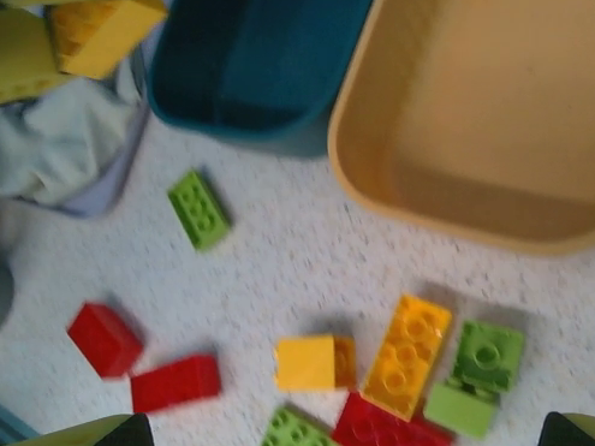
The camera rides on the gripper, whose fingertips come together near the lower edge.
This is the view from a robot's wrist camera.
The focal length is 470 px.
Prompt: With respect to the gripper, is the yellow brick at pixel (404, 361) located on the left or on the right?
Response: Right

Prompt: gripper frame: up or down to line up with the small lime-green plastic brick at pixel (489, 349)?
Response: Down

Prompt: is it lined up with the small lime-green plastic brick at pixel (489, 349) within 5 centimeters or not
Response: No

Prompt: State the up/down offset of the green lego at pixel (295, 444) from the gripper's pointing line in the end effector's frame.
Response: Down by 15.9 centimeters

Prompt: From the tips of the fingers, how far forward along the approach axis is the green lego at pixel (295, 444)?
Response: Approximately 14.5 centimeters

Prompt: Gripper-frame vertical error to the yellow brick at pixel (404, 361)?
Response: Down by 9.6 centimeters

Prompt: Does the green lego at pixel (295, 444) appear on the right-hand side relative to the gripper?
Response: No

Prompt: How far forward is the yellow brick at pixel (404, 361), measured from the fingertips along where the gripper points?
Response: Approximately 14.7 centimeters

